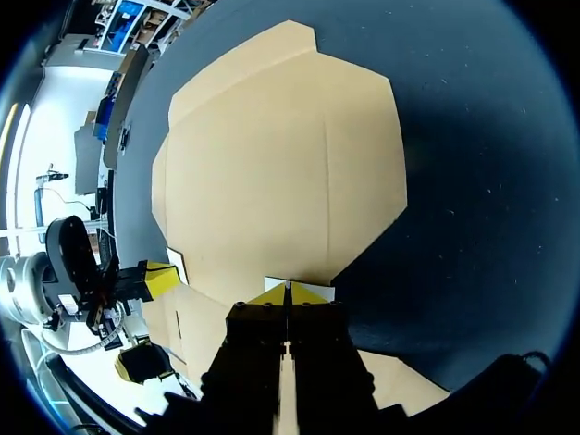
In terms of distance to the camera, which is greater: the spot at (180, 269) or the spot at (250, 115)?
The spot at (180, 269)
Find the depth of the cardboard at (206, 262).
About 15.0 centimeters
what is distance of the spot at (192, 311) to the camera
About 17.6 centimeters
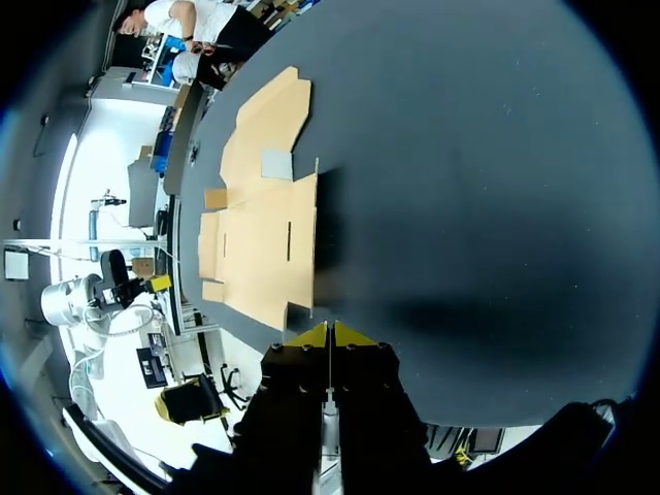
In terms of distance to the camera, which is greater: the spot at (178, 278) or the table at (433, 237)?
The spot at (178, 278)
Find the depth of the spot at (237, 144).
About 35.6 centimeters
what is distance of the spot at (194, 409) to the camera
About 157.4 centimeters
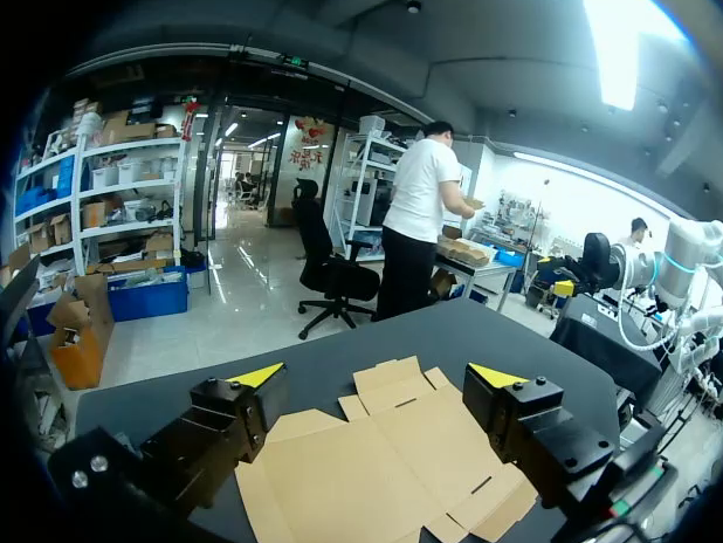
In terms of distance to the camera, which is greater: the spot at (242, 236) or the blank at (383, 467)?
The spot at (242, 236)
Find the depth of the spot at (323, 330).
About 182.3 centimeters
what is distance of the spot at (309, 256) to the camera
About 167.8 centimeters
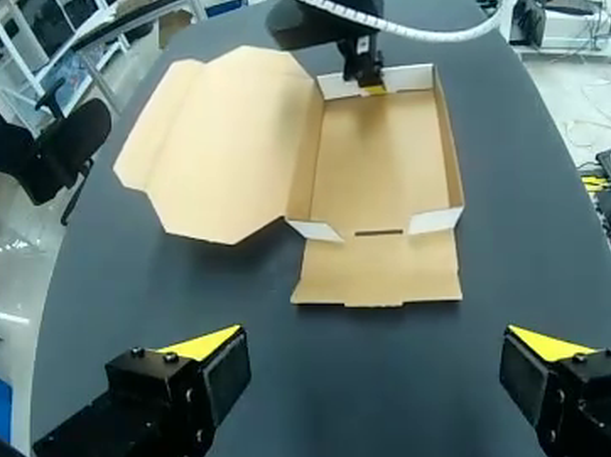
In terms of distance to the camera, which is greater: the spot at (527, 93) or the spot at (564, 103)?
The spot at (564, 103)
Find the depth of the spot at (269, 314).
About 31.7 centimeters
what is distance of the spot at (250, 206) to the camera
About 31.5 centimeters
